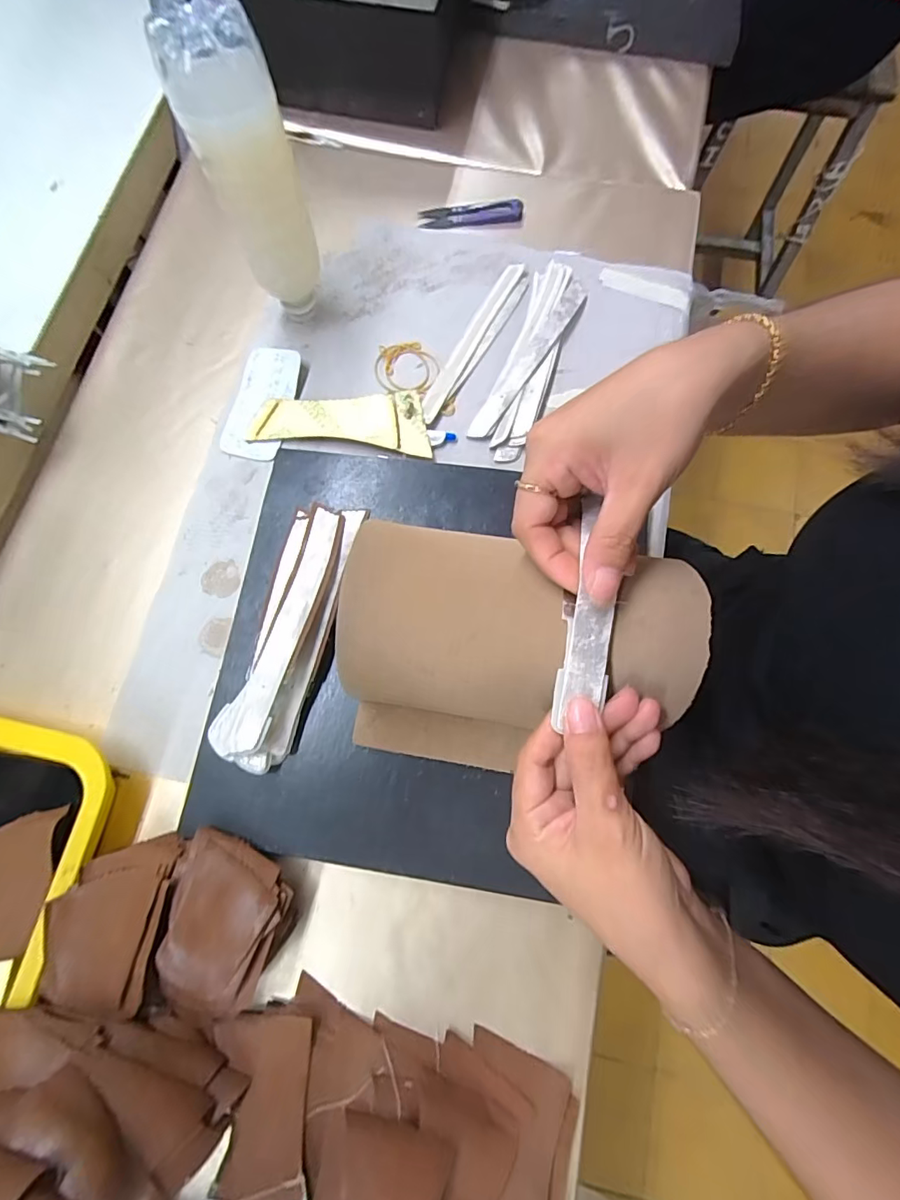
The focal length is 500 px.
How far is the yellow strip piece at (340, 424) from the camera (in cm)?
42.8
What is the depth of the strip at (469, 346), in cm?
44.9
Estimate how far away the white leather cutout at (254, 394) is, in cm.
43.6
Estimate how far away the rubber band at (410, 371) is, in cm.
44.7
